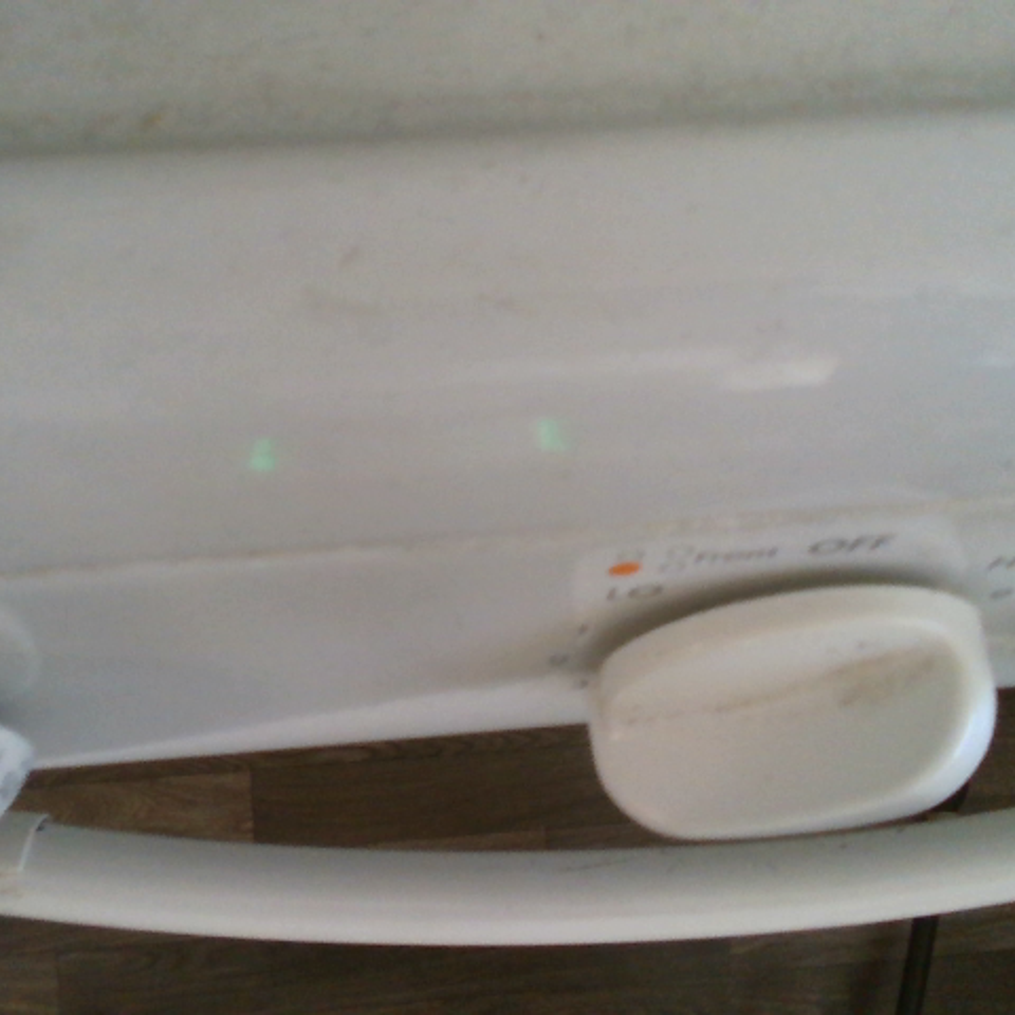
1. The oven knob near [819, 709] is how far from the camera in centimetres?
16.0 centimeters
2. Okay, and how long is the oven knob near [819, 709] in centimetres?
5.0 centimeters
